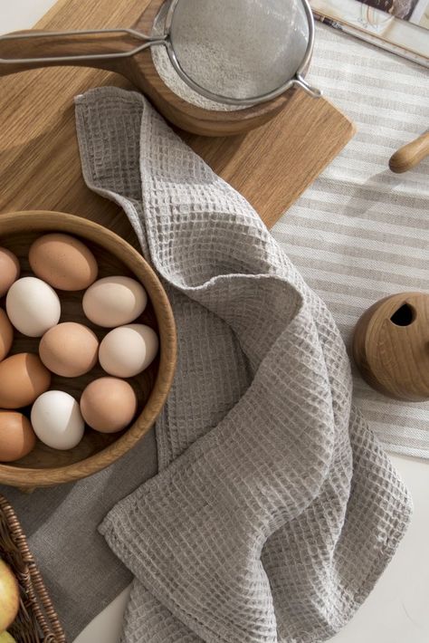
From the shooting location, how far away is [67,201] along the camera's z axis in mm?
656

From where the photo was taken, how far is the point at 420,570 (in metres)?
0.77

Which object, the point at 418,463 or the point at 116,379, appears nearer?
the point at 116,379

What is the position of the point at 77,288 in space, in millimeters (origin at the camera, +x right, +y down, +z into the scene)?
(-123, -30, 608)

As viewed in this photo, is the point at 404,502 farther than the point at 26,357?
Yes

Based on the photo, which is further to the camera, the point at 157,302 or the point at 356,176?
the point at 356,176

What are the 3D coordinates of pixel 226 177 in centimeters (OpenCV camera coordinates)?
(1, -14, 68)

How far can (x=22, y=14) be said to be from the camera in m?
0.69

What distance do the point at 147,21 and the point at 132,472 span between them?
0.43 metres

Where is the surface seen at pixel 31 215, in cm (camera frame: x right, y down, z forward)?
(-15, -9, 57)

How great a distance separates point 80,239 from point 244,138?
201 mm

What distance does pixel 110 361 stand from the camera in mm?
596

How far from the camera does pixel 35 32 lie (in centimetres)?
56

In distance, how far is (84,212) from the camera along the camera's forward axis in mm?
658

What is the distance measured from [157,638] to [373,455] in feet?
0.95

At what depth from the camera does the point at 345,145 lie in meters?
0.70

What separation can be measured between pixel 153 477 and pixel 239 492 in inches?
3.6

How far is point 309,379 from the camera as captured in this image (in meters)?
0.64

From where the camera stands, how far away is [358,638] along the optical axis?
2.49 feet

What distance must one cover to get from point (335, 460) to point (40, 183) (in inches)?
15.8

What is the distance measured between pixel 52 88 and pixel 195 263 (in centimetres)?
22
